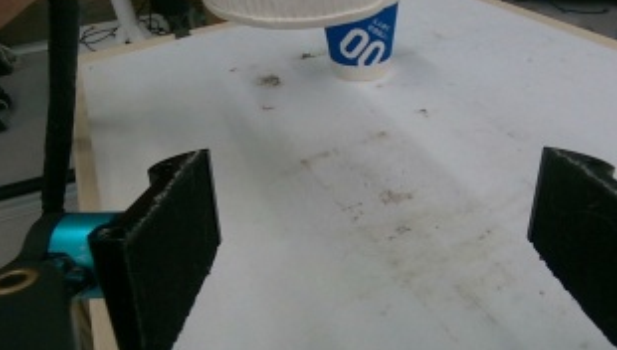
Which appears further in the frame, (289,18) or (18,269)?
(289,18)

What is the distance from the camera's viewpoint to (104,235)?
2.79 inches

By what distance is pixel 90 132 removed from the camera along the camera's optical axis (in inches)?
15.34

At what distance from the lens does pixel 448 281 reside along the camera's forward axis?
0.737 ft

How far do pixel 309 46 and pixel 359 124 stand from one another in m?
0.182

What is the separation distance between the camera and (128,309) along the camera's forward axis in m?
0.072

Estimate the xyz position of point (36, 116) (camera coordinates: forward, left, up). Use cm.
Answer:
(193.3, 114.9, 24.7)

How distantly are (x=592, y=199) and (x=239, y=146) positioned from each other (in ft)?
0.961

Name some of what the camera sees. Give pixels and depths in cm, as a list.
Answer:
- standing cup (363,40): 39.8 cm

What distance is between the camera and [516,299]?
0.693 ft

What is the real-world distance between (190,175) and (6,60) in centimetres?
280.1

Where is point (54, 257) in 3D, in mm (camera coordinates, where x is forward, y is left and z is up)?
(77, 44, -14)

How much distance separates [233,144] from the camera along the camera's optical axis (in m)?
0.353

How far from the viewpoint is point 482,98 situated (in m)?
0.379

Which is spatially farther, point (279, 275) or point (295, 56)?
point (295, 56)

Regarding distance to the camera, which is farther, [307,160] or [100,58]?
[100,58]

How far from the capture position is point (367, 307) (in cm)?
21.8

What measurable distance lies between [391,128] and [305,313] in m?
0.185
